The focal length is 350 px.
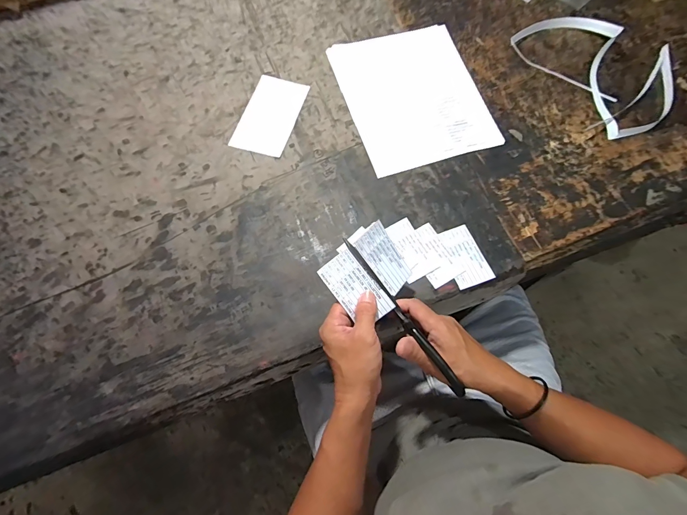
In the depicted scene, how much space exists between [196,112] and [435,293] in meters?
0.487

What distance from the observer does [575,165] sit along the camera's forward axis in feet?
1.813

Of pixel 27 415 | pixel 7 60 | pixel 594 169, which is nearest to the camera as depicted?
pixel 27 415

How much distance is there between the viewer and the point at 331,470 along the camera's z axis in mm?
349

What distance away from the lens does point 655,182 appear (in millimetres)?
531

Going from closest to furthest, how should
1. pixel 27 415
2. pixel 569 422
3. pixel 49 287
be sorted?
pixel 569 422 → pixel 27 415 → pixel 49 287

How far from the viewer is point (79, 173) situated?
0.543 meters

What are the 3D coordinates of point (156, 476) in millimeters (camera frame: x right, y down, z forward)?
(-544, 638, 1019)

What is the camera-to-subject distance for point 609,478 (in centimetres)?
28.9

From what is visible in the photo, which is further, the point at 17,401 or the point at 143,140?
the point at 143,140

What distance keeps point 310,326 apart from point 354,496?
0.196 m

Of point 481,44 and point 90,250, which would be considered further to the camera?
point 481,44

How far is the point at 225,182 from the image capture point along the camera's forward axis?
543 millimetres

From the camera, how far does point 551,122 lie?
1.906 ft

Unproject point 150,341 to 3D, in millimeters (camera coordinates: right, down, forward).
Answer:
(-254, 111, 460)

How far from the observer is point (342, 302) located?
0.405 metres

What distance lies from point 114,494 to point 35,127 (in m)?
0.989

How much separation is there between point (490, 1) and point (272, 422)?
119.4 cm

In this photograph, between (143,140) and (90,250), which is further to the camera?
(143,140)

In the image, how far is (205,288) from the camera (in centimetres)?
48.4

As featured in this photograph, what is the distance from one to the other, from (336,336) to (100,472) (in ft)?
3.520

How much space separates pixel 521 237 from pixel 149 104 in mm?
637

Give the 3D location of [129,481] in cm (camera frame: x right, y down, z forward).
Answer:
(-61.5, 64.3, 100.3)
